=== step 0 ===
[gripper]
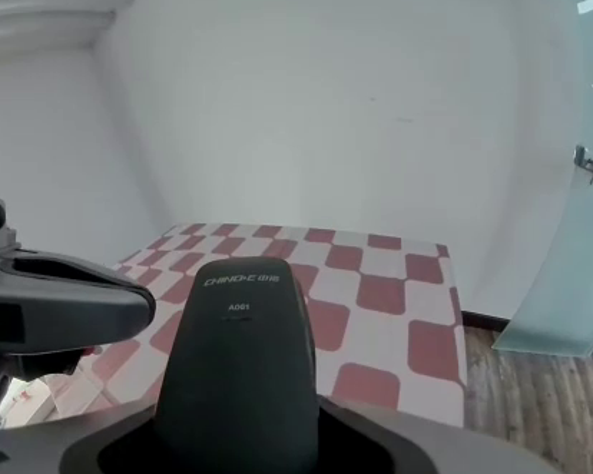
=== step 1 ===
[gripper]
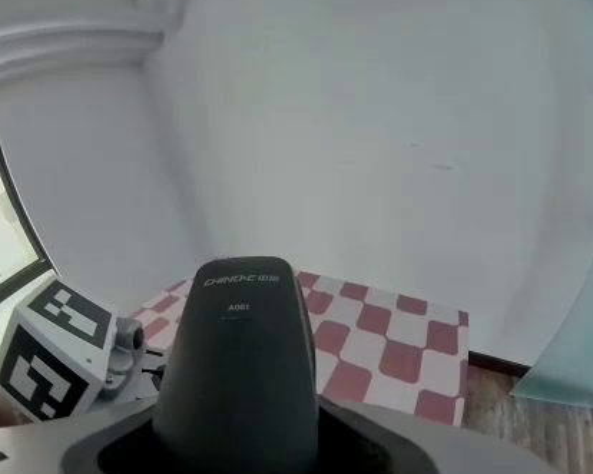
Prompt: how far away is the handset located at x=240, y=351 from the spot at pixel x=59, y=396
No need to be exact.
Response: ~11 cm

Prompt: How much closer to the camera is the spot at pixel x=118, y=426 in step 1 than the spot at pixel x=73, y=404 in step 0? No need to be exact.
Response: 10 cm

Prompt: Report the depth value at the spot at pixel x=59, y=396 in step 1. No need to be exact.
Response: ~5 cm

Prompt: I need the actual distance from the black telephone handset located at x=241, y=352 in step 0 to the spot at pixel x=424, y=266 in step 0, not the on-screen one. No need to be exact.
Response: ~40 cm

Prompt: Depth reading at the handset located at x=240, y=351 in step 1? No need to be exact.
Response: ~8 cm

